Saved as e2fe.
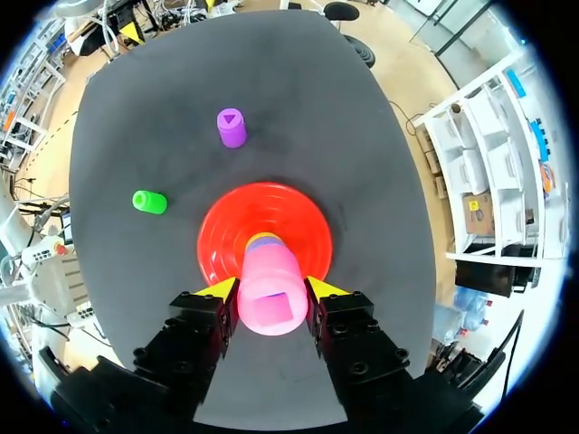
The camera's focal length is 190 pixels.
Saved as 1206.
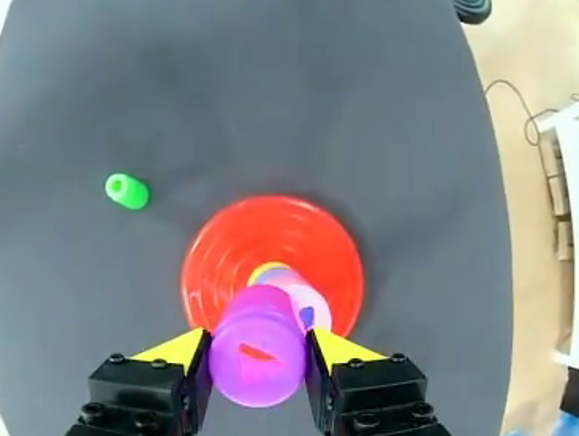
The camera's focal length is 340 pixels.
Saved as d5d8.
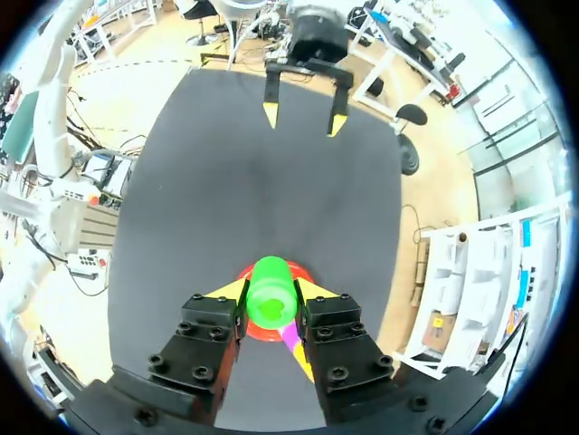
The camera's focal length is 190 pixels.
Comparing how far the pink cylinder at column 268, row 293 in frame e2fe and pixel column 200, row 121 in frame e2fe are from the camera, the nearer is the pink cylinder at column 268, row 293 in frame e2fe.
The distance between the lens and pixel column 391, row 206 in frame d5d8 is 436 millimetres.
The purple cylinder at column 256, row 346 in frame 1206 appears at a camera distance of 80 millimetres.
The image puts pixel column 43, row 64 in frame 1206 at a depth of 311 millimetres.
